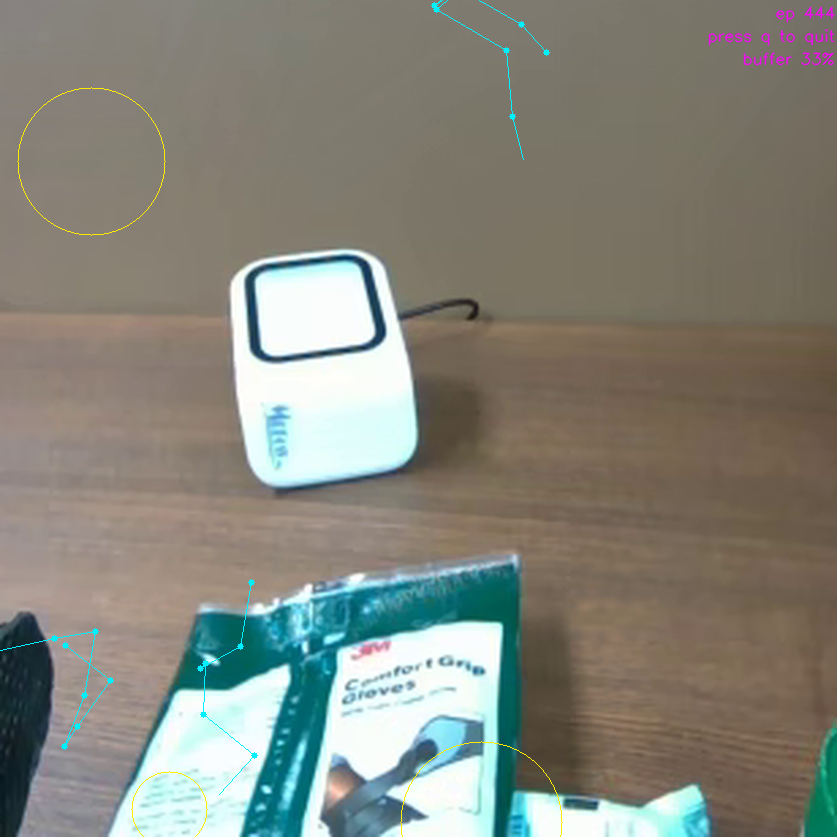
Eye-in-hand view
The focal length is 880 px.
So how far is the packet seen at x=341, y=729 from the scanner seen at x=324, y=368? They're about 20.5 centimetres apart.
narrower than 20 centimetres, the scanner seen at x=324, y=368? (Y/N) Y
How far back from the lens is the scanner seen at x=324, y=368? I'd say 45.3 centimetres.
